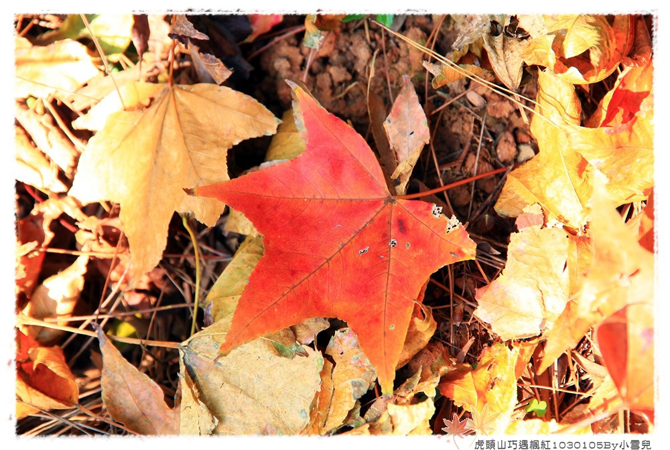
The true width of the dry brown leaf at column 166, row 159 is 0.079 metres.
The camera is separated from the leaf stem at column 92, row 334 by 0.242 metres.
The longest side of the leaf stem at column 92, row 334 is approximately 0.072 metres.
The depth of the dry brown leaf at column 166, row 159 is 0.233 metres.
